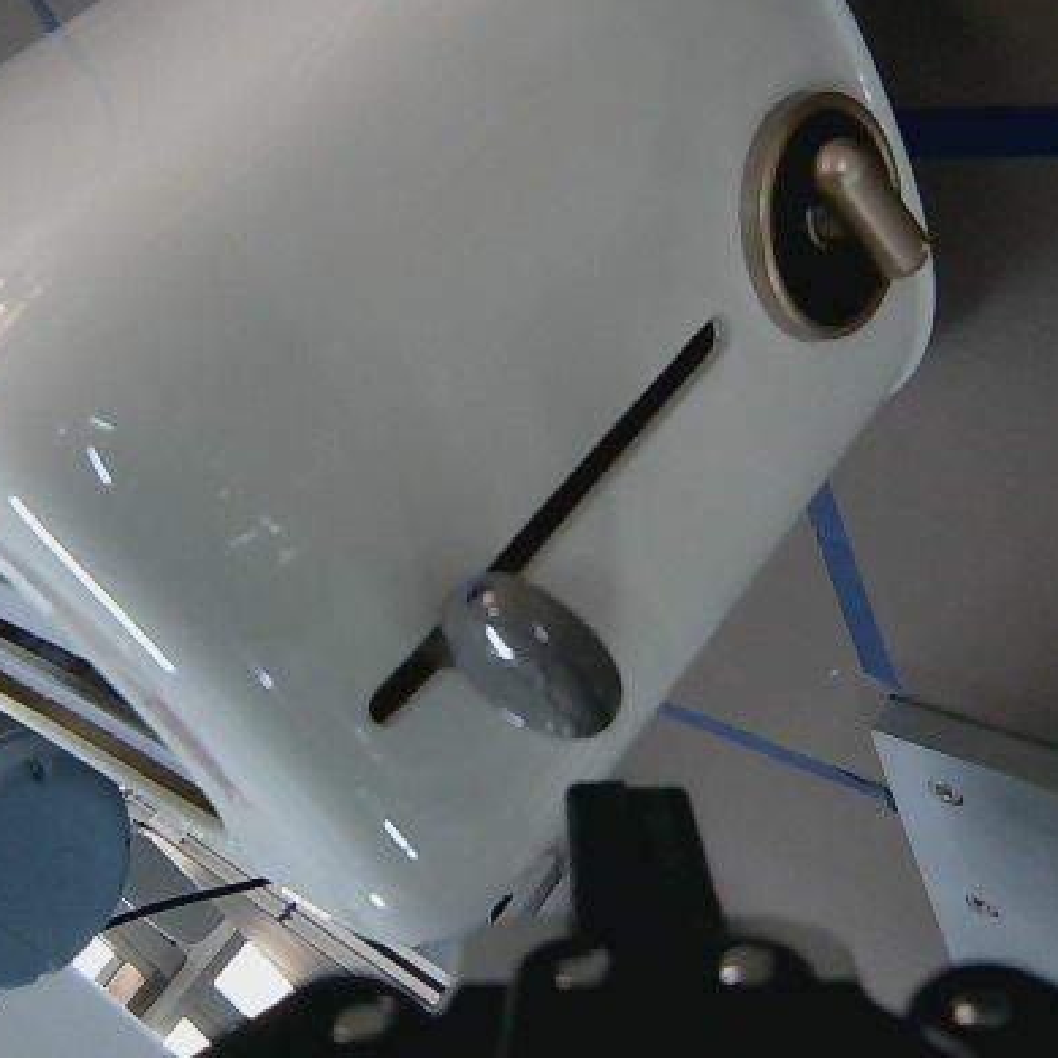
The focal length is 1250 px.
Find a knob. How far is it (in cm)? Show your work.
Position in the image: (853, 218)
Edges: (783, 105), (863, 324)
Apparent span = √((863 − 783)² + (324 − 105)²) = 233 px
Actual span ≈ 3.8 cm
Distance = focal length × actual span / apparent span = 1250 × 3.8 / 233 = 20.4 cm
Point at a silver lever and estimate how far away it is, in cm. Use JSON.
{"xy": [530, 657], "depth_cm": 14.0}
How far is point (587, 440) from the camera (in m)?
0.17
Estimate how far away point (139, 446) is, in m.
0.14
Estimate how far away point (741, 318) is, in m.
0.19
